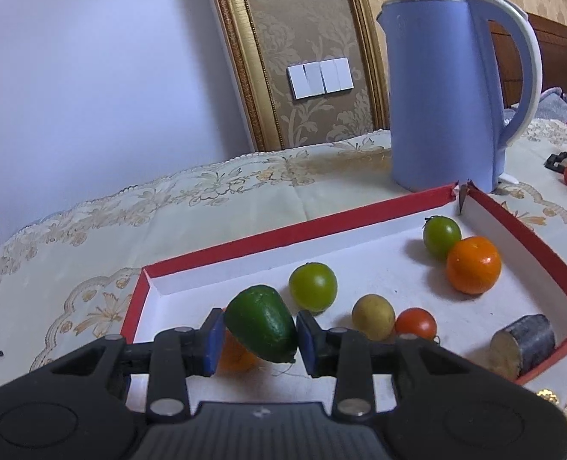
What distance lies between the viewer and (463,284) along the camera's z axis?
0.650 feet

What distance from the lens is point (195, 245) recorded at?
1.139 feet

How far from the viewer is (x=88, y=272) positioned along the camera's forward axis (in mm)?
344

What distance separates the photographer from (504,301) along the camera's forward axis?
0.624 ft

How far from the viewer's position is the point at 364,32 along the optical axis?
736 millimetres

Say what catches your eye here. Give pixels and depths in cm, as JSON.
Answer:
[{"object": "red tray", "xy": [270, 241], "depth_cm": 27.4}, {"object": "red tomato", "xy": [416, 323], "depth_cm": 17.5}, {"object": "green avocado", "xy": [260, 325], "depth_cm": 13.5}, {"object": "green tomato", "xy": [442, 231], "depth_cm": 23.0}, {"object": "bigger orange", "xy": [474, 265], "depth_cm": 19.2}, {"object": "yellowish fruit", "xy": [373, 316], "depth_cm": 18.5}]

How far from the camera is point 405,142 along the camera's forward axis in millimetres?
340

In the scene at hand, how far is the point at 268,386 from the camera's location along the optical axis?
0.594ft

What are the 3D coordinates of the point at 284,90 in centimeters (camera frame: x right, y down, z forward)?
(0.8, -35.8, 76.7)

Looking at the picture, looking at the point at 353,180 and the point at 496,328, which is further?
the point at 353,180

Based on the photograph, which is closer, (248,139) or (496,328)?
(496,328)

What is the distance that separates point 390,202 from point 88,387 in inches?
10.52

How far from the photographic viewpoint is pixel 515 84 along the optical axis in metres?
0.863

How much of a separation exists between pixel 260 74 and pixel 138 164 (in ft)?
1.372

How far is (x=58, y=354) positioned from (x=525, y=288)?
0.405 metres

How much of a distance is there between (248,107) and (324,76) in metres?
0.222

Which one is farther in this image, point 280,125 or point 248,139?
point 248,139

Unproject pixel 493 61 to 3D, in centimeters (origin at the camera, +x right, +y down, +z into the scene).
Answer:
(22.9, -18.1, 25.3)
